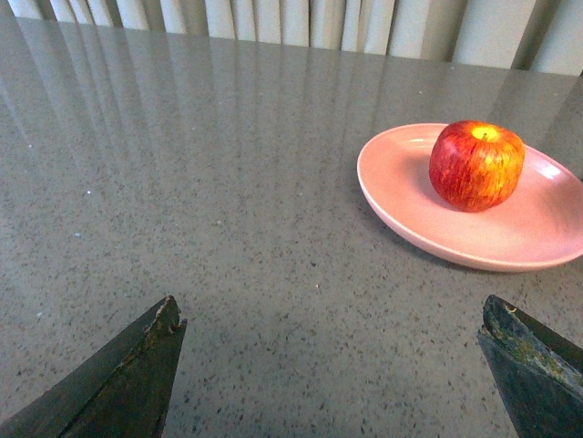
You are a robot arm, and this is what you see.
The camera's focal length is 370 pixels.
Which half, bottom or top, does the plate at (533, 232) occupy after the frame is given a three-quarter turn anticlockwise? Bottom.
Which direction, right or left, would a camera pan that heads away from the apple? Left.
Swinging the camera right or left would put the apple farther from the centre of view. Which is it? Left.
For someone facing the lens head-on, which arm, left or right, would have to reach across their body to touch the plate at (533, 232)? Right.
